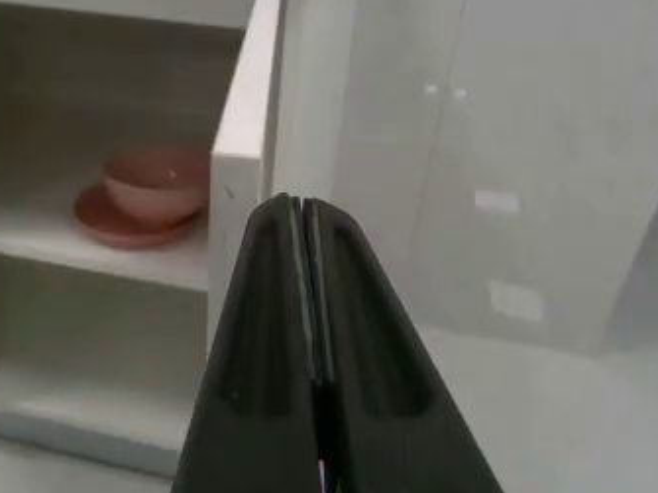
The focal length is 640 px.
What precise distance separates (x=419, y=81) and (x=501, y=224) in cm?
32.0

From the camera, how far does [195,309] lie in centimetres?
108.8

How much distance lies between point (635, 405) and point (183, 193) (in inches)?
38.22

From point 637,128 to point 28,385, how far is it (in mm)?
1035

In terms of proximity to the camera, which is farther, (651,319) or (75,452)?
(651,319)

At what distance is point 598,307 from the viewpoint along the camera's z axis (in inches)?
51.39

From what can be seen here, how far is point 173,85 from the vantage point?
3.602 feet

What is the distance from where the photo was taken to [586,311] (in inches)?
51.79

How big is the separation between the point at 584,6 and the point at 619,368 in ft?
2.399

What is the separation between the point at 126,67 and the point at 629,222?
926 mm

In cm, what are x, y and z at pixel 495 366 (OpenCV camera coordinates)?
(32.5, 23.7, 132.2)

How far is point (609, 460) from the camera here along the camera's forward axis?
1150 millimetres

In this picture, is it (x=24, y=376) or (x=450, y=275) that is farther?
(x=450, y=275)

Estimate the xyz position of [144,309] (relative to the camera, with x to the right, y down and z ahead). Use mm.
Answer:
(-318, 109, 1081)

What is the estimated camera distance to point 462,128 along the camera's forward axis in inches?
44.76

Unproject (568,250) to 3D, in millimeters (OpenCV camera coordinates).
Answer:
(438, 7, 1246)

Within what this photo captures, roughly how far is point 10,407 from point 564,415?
948 millimetres

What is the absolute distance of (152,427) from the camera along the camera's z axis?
2.870 ft

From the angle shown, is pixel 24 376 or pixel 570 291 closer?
pixel 24 376

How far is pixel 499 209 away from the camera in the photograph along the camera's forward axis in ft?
3.991

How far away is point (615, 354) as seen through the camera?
1.402 m
